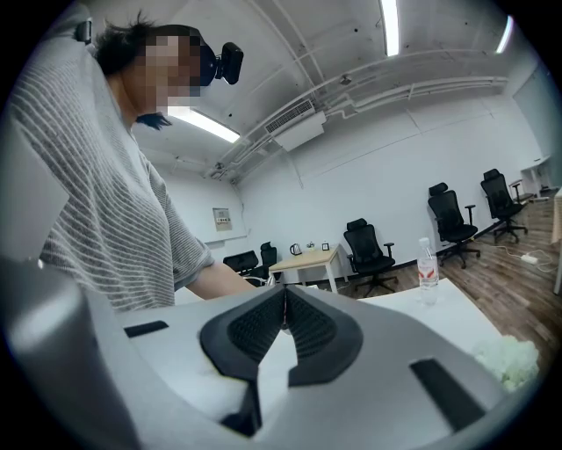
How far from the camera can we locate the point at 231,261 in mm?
1112

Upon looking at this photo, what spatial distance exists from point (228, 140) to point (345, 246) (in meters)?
2.693

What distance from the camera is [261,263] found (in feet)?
10.651

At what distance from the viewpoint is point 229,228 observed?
308.8 centimetres

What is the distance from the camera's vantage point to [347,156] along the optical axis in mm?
2198

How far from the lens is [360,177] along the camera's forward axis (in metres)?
2.108

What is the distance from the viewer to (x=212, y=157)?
264.6 cm

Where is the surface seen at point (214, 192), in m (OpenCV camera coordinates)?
(-1.658, -0.708, 2.982)

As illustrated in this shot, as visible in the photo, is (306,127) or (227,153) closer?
(306,127)

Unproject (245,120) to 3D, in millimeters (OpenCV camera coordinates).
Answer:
(-730, -1972, 2169)

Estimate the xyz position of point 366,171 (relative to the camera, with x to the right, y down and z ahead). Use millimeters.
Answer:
(1484, -891, 2046)

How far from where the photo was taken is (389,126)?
5.677ft

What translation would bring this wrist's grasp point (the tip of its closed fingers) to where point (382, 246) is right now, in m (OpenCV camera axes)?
(1.723, 0.370, 1.851)

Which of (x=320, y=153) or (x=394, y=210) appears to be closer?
(x=394, y=210)

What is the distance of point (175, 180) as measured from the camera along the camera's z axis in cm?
218.9

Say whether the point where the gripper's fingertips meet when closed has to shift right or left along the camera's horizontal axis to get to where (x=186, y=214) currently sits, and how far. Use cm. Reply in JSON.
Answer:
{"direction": "left", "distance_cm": 189.1}

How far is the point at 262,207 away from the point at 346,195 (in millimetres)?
1918

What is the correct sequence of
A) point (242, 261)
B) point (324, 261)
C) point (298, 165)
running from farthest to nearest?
point (298, 165), point (324, 261), point (242, 261)

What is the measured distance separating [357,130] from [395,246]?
2.236 metres

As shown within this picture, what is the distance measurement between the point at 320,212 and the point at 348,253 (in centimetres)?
94.3

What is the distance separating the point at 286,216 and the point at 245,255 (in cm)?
182.5

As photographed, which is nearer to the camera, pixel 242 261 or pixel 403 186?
pixel 242 261

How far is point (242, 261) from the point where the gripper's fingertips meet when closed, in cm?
113.9

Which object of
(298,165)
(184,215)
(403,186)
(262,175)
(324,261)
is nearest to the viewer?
(324,261)

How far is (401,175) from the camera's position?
5.697 ft

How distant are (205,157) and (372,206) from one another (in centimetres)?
349.9

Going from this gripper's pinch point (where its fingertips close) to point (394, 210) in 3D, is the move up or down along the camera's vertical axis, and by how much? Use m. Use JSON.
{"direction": "up", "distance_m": 0.246}
